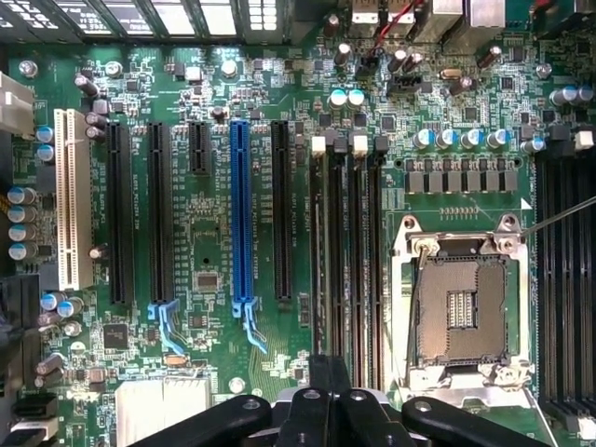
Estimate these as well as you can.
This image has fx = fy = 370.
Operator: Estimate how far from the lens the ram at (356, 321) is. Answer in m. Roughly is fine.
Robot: Approx. 0.19 meters
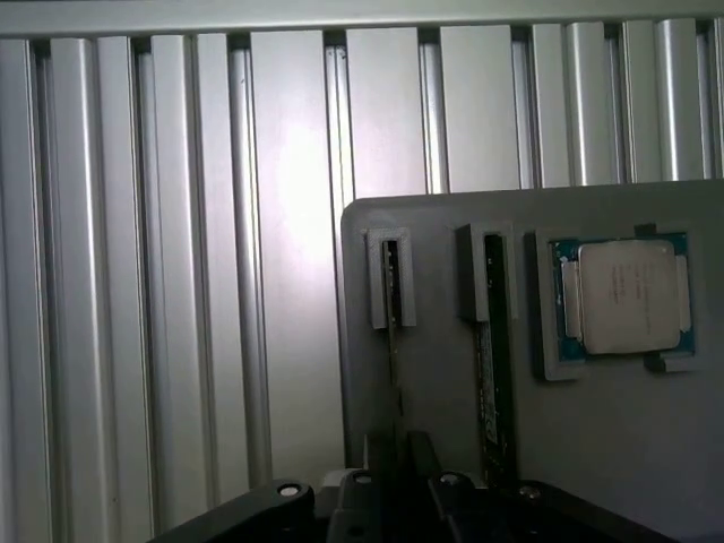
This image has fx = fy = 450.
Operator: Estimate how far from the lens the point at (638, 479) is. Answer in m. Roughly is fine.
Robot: Approx. 0.18 meters
